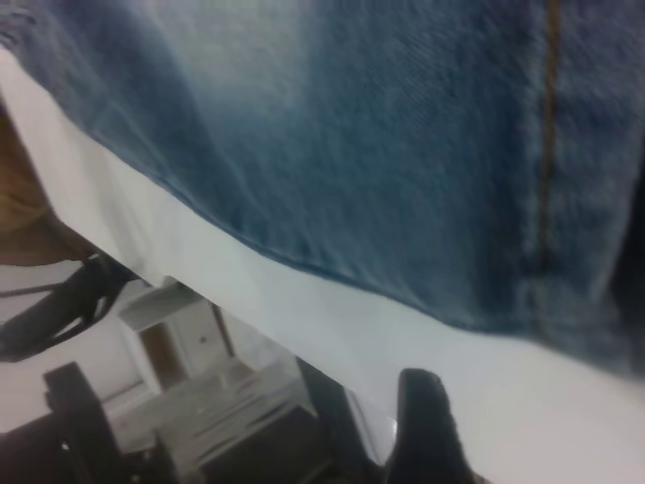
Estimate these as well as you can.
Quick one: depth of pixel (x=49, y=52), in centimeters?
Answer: 39.7
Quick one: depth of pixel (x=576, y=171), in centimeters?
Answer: 11.6
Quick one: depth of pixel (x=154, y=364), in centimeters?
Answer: 343.6
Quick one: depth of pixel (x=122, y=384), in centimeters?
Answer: 358.9
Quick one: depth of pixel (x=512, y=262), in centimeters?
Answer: 13.6
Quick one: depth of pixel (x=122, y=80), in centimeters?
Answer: 28.7
